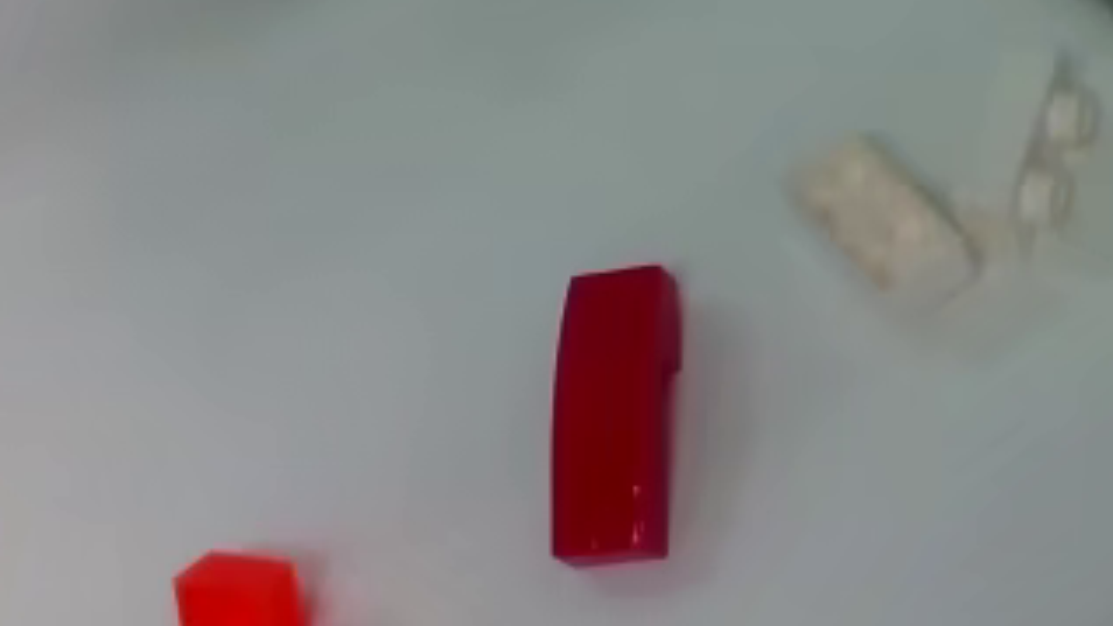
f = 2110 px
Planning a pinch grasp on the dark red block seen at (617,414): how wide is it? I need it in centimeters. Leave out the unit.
1.8

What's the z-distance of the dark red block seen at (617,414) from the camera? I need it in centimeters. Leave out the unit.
31.5

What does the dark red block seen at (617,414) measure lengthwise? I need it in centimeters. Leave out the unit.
4.6

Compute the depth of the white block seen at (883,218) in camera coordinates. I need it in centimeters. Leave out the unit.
33.3

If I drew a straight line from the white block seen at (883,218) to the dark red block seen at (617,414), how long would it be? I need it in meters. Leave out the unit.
0.052

